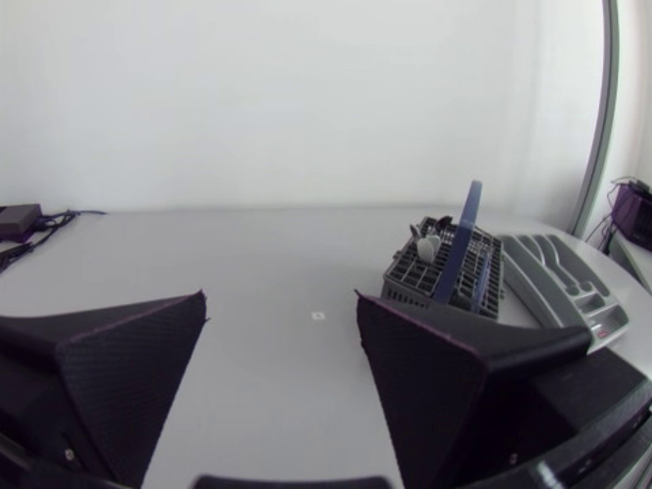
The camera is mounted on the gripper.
Input: How far does the spot at pixel <29, 193> lie from the point of view of this shot? (Unit: inches)
Output: 21.5 inches
Input: If you stretched a string from the spot at pixel <242, 397> straight to the spot at pixel <227, 372>, how long would it be? (Unit: inches)
Output: 1.6 inches
Input: Quick one: the spot at pixel <242, 397> or the spot at pixel <299, 107>, which is farther out from the camera?
Output: The spot at pixel <299, 107>
Input: I need to know: is the spot at pixel <429, 113> over 10 inches from the camera? Answer yes or no.
Output: Yes
Input: Which one is farther, camera-wise: the spot at pixel <227, 372> or the spot at pixel <165, 171>?
Output: The spot at pixel <165, 171>
